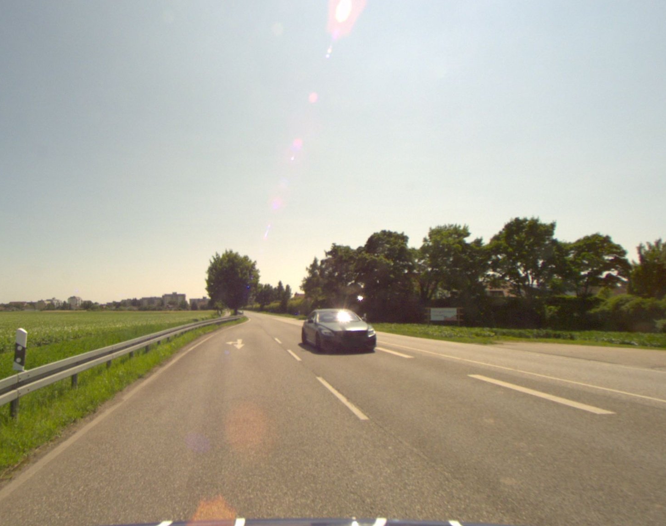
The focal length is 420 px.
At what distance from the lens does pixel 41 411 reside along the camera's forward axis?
16.7 ft

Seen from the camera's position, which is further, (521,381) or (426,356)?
(426,356)

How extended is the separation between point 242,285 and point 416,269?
85.3 ft

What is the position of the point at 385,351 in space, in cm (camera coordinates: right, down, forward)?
(164, 306, 1476)

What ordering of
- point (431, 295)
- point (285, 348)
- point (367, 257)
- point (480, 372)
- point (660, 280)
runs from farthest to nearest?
point (660, 280) > point (431, 295) > point (367, 257) > point (285, 348) > point (480, 372)

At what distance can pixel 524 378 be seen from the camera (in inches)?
383

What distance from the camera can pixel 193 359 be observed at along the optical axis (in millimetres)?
12626

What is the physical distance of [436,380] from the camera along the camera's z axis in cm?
930

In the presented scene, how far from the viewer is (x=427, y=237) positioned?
206 feet

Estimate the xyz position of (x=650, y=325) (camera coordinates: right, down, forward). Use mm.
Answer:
(33906, 7359, 54514)

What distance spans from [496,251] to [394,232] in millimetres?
14163

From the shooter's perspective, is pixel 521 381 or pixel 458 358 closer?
pixel 521 381

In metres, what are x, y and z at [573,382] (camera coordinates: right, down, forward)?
(4.73, 2.49, 9.55)

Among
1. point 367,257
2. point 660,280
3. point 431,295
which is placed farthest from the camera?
point 660,280

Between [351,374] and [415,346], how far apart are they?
24.7 ft

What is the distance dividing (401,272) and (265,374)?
46.3 meters

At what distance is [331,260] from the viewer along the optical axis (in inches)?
2230

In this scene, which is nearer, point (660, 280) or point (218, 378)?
point (218, 378)

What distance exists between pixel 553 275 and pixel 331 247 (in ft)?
88.7

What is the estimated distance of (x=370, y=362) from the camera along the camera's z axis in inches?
474

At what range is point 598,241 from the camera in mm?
64605

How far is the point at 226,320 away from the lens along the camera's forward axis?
3838cm

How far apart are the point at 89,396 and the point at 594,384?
9.83 m
